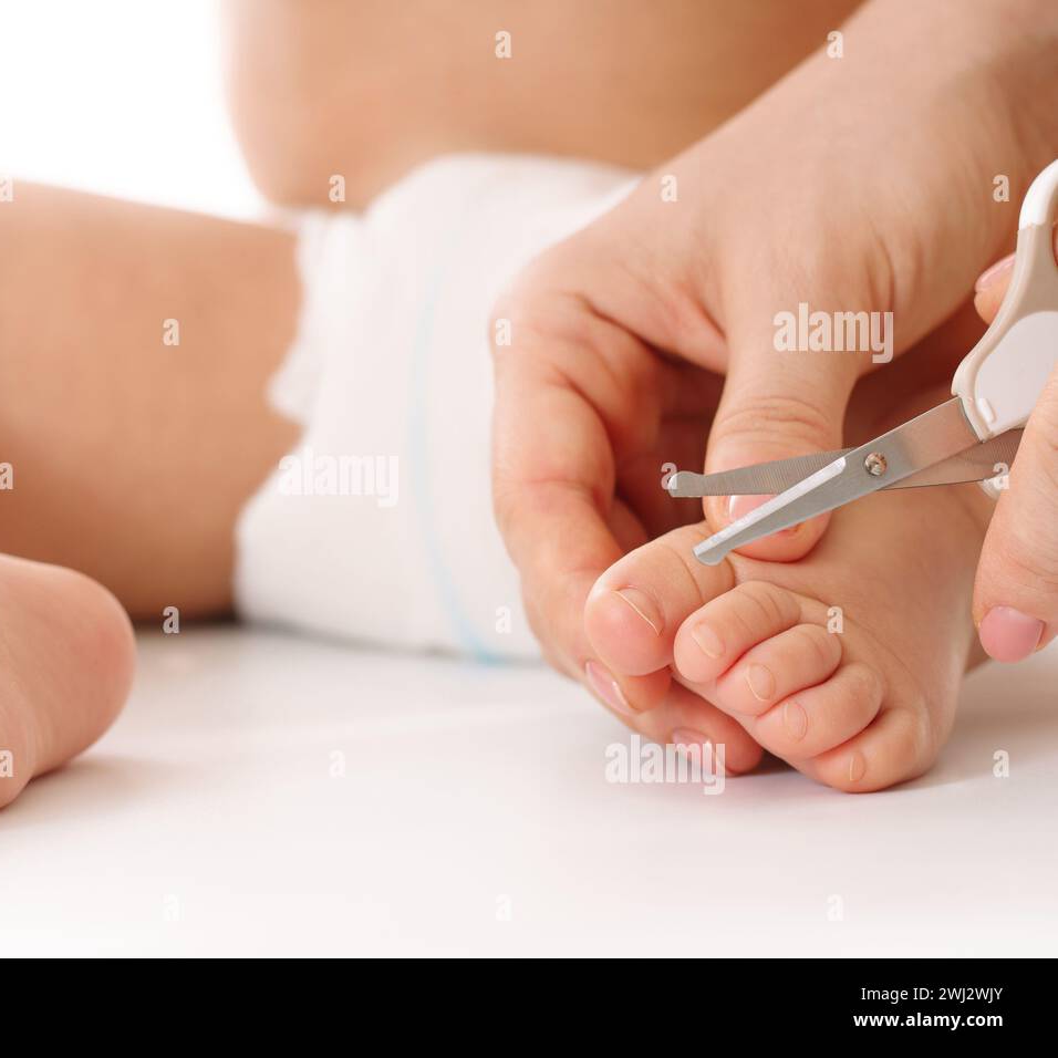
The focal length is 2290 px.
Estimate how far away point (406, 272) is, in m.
0.454
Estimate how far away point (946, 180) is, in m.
0.354
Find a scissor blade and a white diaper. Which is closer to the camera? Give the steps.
Scissor blade: pixel (815, 463), depth ≈ 30.8 cm
White diaper: pixel (404, 410), depth ≈ 44.3 cm
Compare the depths: 30.8 < 44.3
Closer to the camera: scissor blade
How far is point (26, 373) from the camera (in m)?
0.445
